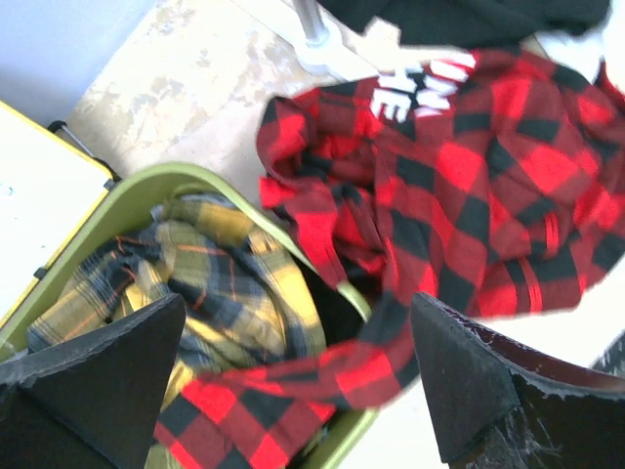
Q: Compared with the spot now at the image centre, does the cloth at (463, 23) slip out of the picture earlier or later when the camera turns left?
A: earlier
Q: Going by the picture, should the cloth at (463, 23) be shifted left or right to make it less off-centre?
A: left
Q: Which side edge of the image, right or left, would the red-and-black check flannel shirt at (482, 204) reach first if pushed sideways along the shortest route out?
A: right
